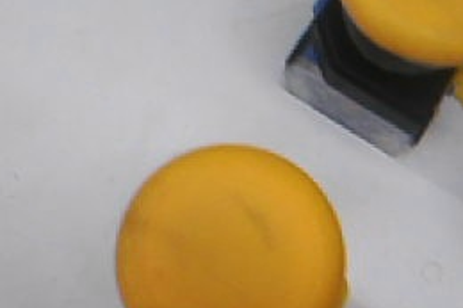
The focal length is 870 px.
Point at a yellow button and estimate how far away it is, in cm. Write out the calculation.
Pixel: (232, 244)
Edge pixels: (119, 268), (344, 253)
Apparent size = √((344 − 119)² + (268 − 253)²) = 225 px
True size ≈ 3.8 cm
Depth = focal length × true size / apparent size = 870 × 3.8 / 225 = 14.7 cm
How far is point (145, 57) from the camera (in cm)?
22.5
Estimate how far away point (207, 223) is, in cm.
14.5
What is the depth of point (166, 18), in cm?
22.7
